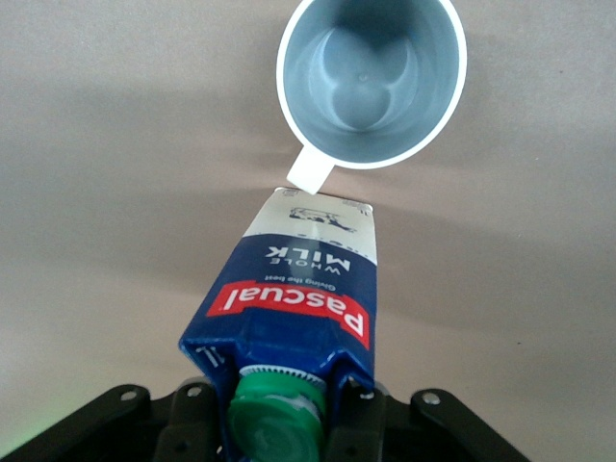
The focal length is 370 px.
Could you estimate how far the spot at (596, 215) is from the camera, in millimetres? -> 262 mm
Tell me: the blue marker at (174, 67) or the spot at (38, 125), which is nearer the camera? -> No blue marker in view, so I can't say.
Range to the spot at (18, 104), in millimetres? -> 276 mm
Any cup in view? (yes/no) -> Yes
